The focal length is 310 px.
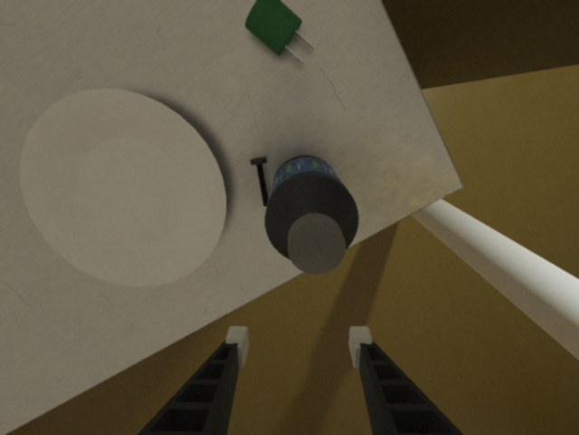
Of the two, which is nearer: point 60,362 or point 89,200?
point 89,200

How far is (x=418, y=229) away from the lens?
1.26 m

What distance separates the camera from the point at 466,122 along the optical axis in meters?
1.13

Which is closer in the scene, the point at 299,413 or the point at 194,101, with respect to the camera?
the point at 194,101

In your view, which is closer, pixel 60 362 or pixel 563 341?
pixel 60 362

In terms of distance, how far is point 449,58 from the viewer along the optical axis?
2.250 ft

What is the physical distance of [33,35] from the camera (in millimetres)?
248

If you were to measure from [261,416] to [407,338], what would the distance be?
833 mm

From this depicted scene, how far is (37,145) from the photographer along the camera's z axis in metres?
0.26

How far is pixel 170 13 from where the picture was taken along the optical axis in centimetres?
24.3

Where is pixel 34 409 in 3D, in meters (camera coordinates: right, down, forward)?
(-0.304, 0.229, 0.375)

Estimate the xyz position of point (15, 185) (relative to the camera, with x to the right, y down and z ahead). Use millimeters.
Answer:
(-250, -29, 287)

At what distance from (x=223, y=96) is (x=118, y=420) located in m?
1.94

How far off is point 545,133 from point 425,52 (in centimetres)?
71.4

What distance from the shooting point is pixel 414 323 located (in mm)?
1409

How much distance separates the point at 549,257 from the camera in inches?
51.30

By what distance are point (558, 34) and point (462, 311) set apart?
4.077 feet
